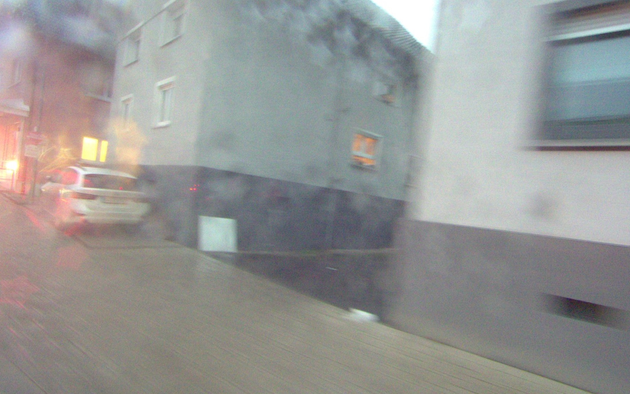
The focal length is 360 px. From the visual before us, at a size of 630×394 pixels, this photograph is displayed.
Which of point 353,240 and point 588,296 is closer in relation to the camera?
point 588,296

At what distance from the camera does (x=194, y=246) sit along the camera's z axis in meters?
8.39

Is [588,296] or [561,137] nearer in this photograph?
[588,296]

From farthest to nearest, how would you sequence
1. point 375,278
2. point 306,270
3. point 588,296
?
1. point 306,270
2. point 375,278
3. point 588,296

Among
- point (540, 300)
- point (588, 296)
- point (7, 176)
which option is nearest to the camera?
point (588, 296)

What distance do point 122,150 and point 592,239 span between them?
43.0 feet

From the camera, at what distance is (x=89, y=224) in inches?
308

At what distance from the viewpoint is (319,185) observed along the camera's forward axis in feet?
37.2

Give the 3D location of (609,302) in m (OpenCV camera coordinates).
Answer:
(2.54, 0.87, 3.07)

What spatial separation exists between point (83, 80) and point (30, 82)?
83.9 inches

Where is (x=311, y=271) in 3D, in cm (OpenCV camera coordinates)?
(-11, 219, 1108)

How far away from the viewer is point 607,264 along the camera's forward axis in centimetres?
313

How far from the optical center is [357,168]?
12611 millimetres

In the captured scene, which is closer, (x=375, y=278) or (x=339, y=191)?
(x=375, y=278)

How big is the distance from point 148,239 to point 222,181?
217 cm

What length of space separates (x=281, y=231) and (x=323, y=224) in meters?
1.70

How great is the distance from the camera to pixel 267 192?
390 inches

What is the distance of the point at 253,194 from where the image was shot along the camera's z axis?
954 centimetres

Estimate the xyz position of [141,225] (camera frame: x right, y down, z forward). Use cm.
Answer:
(-406, 64, 857)

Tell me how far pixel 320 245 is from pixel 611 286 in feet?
28.0

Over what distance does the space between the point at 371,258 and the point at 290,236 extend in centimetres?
254

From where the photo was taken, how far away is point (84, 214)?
775 centimetres

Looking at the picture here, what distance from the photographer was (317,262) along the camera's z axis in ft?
32.7
